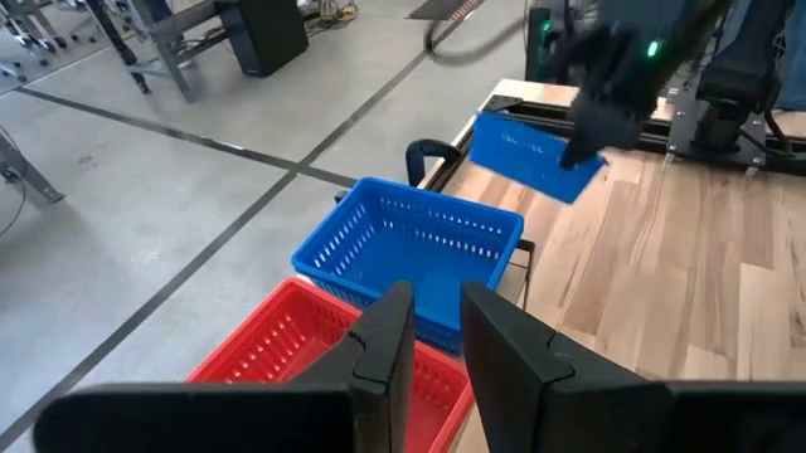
- Tell me whether the blue basket at x=401, y=232 or the red basket at x=300, y=321 is closer to the end effector's fingertips.
- The red basket
